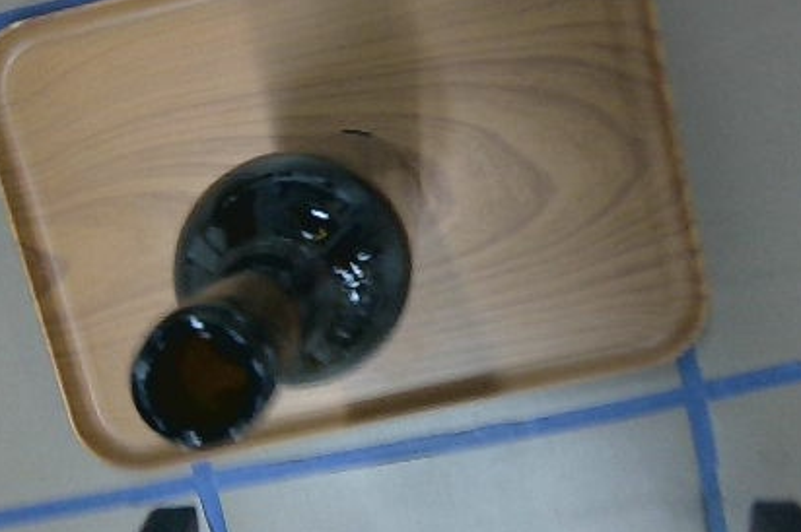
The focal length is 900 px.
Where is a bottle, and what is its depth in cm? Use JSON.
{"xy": [290, 274], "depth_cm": 22.7}
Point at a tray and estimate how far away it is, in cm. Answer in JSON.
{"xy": [481, 33], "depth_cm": 40.5}
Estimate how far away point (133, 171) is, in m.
0.424
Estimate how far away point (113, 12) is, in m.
0.413
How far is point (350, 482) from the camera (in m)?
0.445
